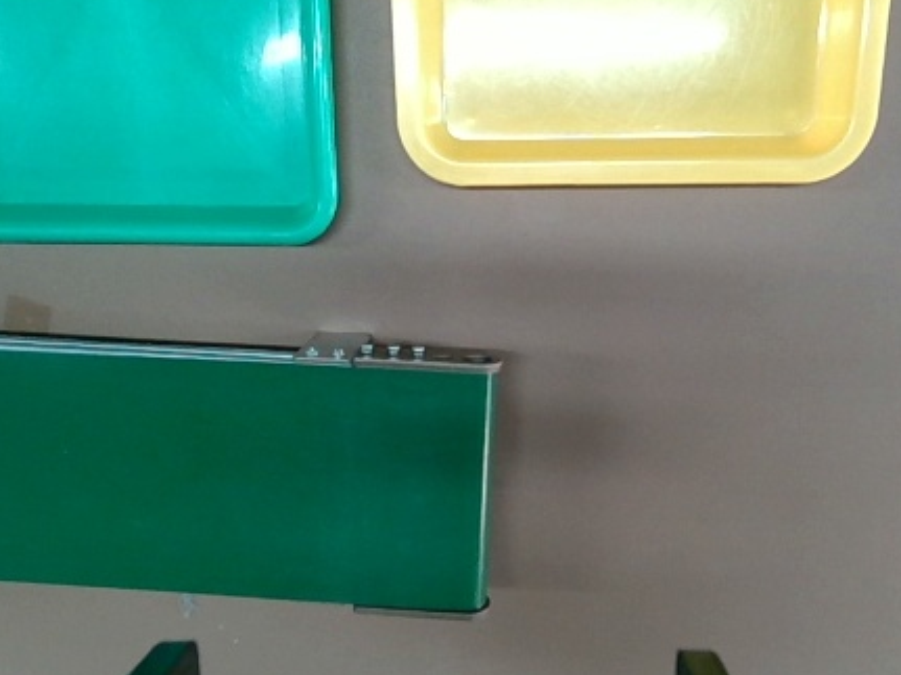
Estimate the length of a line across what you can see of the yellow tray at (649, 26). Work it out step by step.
True size ≈ 26.6 cm
Edges: (394, 27), (887, 27)
Apparent size = 887 - 394 = 493 px
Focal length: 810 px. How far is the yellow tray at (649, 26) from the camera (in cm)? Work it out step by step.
Depth = focal length × true size / apparent size = 810 × 26.6 / 493 = 43.7 cm
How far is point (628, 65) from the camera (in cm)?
46.2
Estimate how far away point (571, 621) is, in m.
0.566
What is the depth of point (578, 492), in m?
0.538
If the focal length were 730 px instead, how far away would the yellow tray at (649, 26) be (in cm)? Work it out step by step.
Depth = focal length × true size / apparent size = 730 × 26.6 / 493 = 39.4 cm
